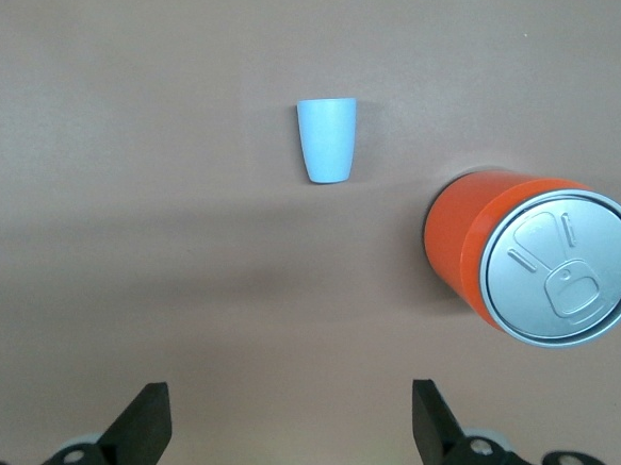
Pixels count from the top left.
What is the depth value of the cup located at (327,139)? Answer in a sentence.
The distance from the camera to the cup located at (327,139) is 50.3 cm.
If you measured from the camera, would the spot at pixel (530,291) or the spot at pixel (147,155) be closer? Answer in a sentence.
Comparing the spot at pixel (530,291) with the spot at pixel (147,155), the nearer to the camera is the spot at pixel (530,291).
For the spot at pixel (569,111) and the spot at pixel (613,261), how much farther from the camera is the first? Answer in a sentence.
Seen from the camera, the spot at pixel (569,111) lies further off than the spot at pixel (613,261) by about 16.2 cm.
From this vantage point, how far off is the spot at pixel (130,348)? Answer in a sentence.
The estimated depth of the spot at pixel (130,348) from the camera is 65.2 cm.
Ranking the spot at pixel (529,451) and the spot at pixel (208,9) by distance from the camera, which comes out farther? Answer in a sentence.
Of the pair the spot at pixel (529,451) and the spot at pixel (208,9), the one farther out is the spot at pixel (529,451).
